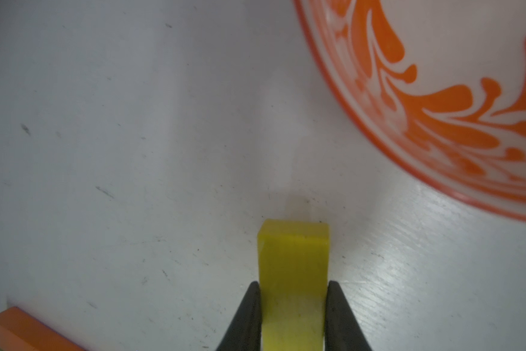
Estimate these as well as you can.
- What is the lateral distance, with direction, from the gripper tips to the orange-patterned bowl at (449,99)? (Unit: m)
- Right by 0.064 m.
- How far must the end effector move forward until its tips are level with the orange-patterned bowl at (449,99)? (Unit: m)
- Approximately 0.025 m.
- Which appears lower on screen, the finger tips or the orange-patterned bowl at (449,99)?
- The finger tips.
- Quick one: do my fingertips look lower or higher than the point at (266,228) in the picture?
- Lower.
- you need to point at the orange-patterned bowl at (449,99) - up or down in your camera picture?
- Up.
